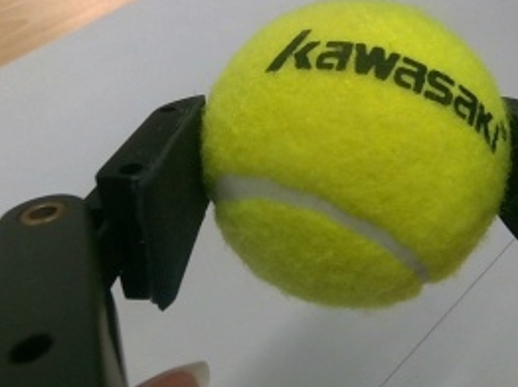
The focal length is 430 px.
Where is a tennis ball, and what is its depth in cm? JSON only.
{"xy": [354, 119], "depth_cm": 7.7}
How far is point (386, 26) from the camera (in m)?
0.086
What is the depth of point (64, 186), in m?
0.235
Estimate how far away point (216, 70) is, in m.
0.281
